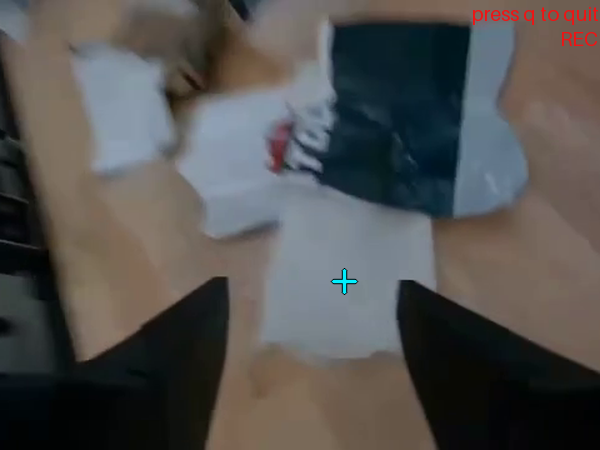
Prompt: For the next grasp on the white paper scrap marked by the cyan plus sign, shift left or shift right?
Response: Right.

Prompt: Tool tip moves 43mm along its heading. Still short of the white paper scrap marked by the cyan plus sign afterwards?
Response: Yes.

